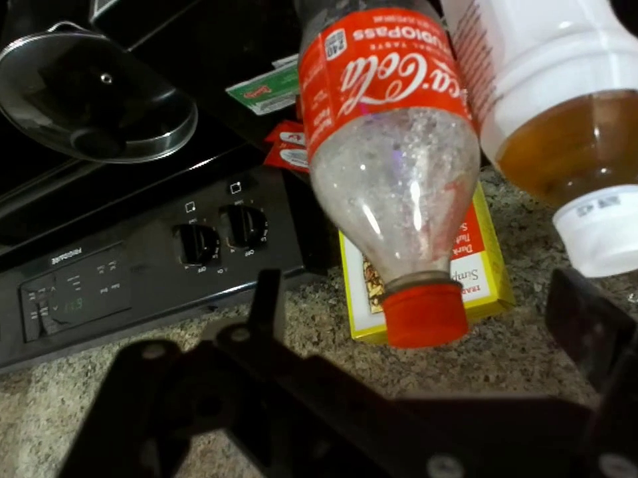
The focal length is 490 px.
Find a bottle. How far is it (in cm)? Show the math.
Pixel: (393, 150)
Edge pixels: (311, 180), (479, 157)
Span in pixels = √((479 − 311)² + (180 − 157)²) = 170 px
Real span ≈ 6.9 cm
Distance from the camera = focal length × real span ÷ span in pixels = 490 × 6.9 ÷ 170 = 19.9 cm
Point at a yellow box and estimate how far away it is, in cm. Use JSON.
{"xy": [479, 271], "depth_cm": 38.9}
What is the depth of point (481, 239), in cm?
39.7
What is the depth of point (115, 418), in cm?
8.7
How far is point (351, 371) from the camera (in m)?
0.57
